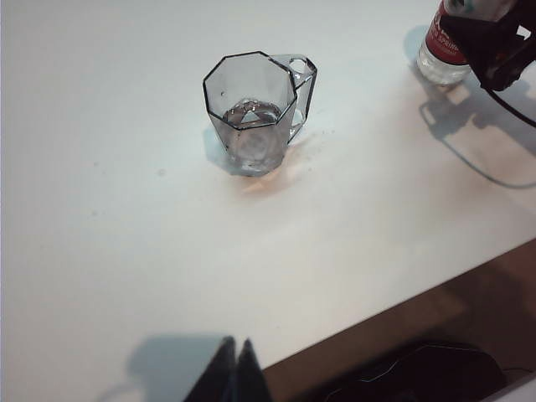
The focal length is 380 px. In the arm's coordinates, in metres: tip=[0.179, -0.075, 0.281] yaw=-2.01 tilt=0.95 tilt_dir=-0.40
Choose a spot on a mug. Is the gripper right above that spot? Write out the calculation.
Mug: pixel (257, 92)
Spot straight below the gripper: (274, 373)
Gap right in the image ≈ -0.020 m
Gap up in the image ≈ 0.249 m
Image right, in the arm's axes = (cos(yaw), sin(yaw)) = (cos(-2.01), sin(-2.01)) = (-0.425, -0.905)
Image up, in the arm's axes = (-sin(yaw), cos(yaw)) = (0.905, -0.425)
Move = gap right * image right + gap up * image up = -0.020 * (-0.425, -0.905) + 0.249 * (0.905, -0.425) = (0.234, -0.088) m
New position = tip + move = (0.179, -0.075) + (0.234, -0.088) = (0.413, -0.163) m
Length of the move = sqrt(0.234^2 + (-0.088)^2) = 0.250 m
Lined up (within 0.02 m)? 0.250 >= 0.02, so no
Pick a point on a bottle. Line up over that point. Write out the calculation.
Bottle: pixel (441, 63)
Spot straight below the gripper: (274, 373)
Gap right in the image ≈ 0.177 m
Gap up in the image ≈ 0.314 m
Image right, in the arm's axes = (cos(yaw), sin(yaw)) = (cos(-2.01), sin(-2.01)) = (-0.425, -0.905)
Image up, in the arm's axes = (-sin(yaw), cos(yaw)) = (0.905, -0.425)
Move = gap right * image right + gap up * image up = 0.177 * (-0.425, -0.905) + 0.314 * (0.905, -0.425) = (0.209, -0.294) m
New position = tip + move = (0.179, -0.075) + (0.209, -0.294) = (0.388, -0.369) m
Length of the move = sqrt(0.209^2 + (-0.294)^2) = 0.361 m
Lined up before the move (within 0.02 m)? 0.361 >= 0.02, so no
